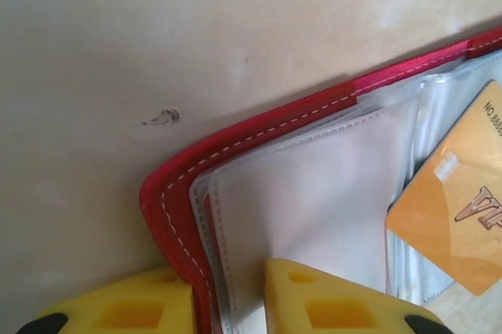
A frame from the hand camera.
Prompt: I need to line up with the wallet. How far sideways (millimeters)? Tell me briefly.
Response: Close to 15 millimeters to the right.

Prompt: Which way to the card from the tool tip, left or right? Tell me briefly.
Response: Easy: right.

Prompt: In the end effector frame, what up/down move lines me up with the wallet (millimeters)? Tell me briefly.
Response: That's 23 millimeters up, gripper frame.

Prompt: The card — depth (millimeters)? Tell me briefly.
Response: 129 millimeters from the camera.

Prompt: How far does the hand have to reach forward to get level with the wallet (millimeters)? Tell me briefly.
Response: Estimated 6 millimeters.

